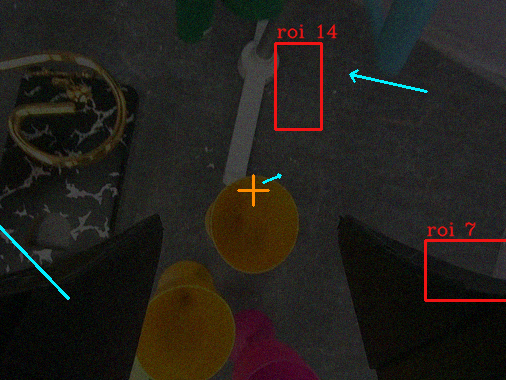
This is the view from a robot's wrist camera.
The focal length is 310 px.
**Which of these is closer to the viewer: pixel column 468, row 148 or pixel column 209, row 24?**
Pixel column 209, row 24.

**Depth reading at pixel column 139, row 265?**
0.119 meters.

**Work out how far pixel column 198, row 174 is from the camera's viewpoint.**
0.433 meters.

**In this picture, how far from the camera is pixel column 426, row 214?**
0.497 meters.

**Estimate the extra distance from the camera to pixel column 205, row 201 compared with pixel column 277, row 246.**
0.135 meters.

